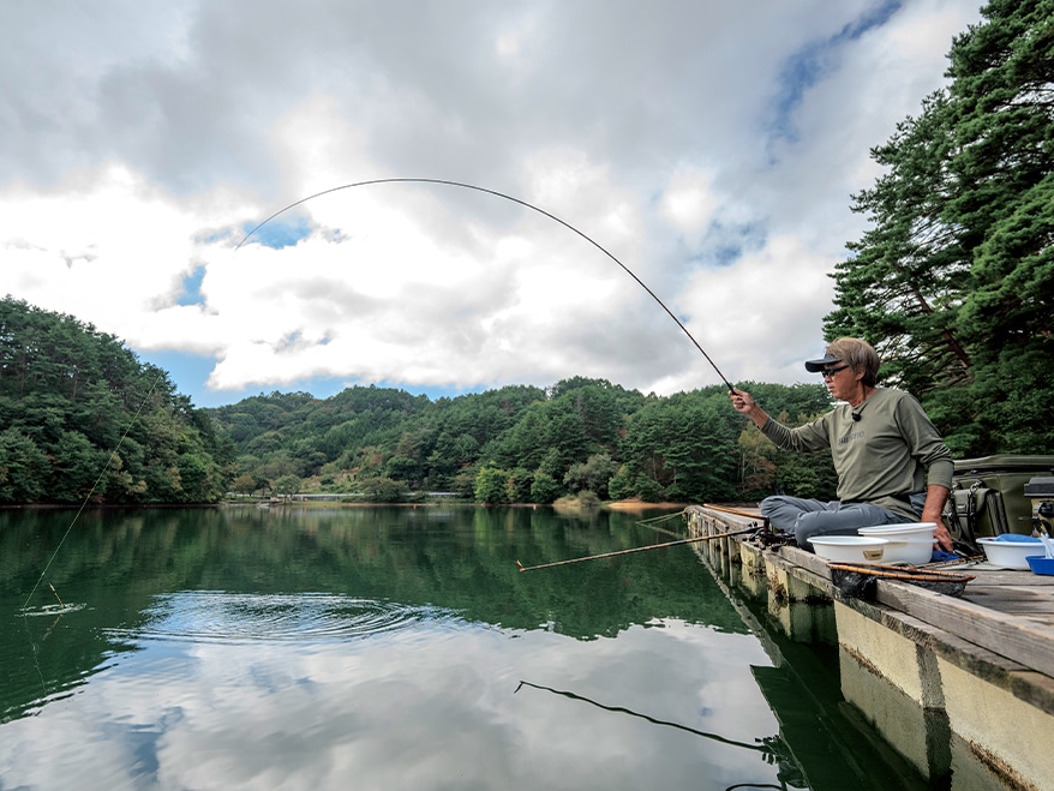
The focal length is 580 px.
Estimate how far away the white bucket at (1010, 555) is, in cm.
342.8
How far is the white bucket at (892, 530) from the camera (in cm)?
291.6
